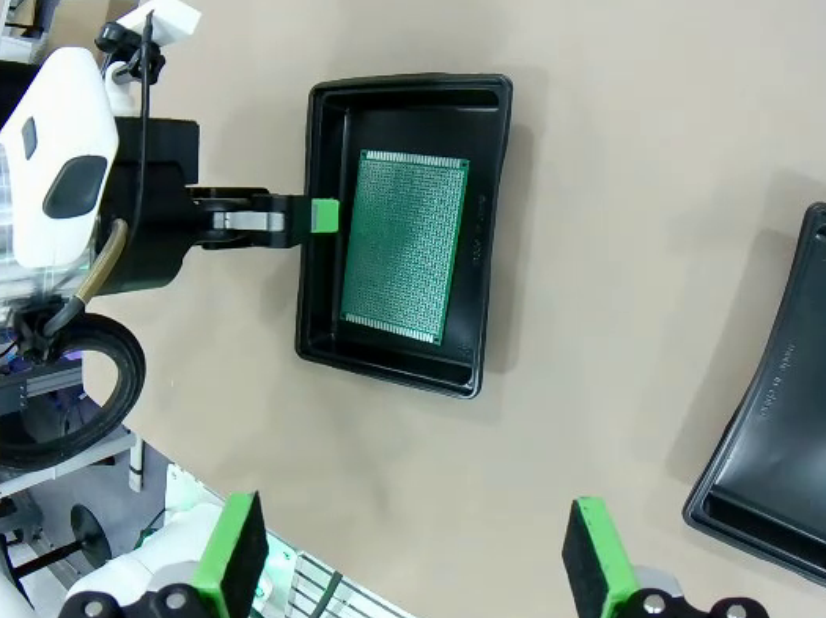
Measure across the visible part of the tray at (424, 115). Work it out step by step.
True span ≈ 19.2 cm
Edge pixels: (380, 377), (413, 75)
Span in pixels = √((413 − 380)² + (377 − 75)²) = 304 px
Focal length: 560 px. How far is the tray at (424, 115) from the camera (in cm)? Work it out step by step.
Depth = focal length × true span ÷ span in pixels = 560 × 19.2 ÷ 304 = 35.4 cm
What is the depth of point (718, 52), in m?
0.255
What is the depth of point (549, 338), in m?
0.335
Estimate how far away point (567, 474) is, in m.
0.344
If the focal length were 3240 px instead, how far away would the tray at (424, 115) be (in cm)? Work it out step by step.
Depth = focal length × true span ÷ span in pixels = 3240 × 19.2 ÷ 304 = 204.6 cm
